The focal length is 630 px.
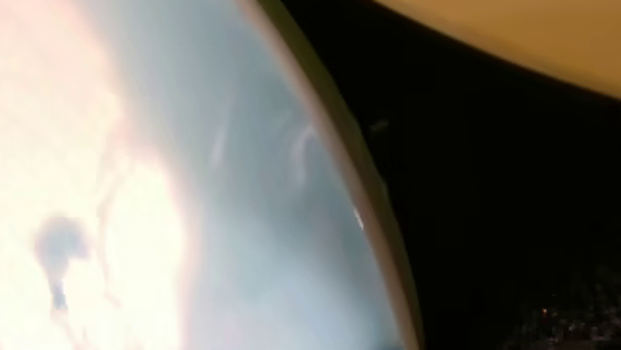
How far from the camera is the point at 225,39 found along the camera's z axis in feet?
0.277

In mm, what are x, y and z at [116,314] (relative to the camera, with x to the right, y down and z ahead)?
(-35, 26, 120)

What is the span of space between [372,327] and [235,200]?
1.08 inches

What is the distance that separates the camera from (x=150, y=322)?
0.382 feet

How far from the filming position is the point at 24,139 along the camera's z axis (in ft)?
0.366

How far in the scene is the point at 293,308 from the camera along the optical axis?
9.8 centimetres

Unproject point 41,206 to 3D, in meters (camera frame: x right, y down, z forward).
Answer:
(-0.047, 0.006, 0.117)

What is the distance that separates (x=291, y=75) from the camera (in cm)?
8.2

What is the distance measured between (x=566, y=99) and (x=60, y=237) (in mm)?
90

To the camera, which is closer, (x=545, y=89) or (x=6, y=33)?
(x=545, y=89)

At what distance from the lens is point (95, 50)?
0.096 m

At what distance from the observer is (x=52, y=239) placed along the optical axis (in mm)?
119

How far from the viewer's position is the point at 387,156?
0.274 ft

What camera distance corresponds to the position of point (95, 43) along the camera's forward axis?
0.314 feet

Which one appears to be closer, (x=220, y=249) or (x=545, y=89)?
(x=545, y=89)

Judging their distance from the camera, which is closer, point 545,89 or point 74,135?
point 545,89

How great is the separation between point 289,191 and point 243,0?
0.026 meters

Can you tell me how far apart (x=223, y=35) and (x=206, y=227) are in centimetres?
3.1

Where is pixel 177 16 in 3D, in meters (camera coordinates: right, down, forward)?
(-0.017, -0.021, 0.087)

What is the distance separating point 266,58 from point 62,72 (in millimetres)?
37

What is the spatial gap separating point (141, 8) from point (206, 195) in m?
0.028
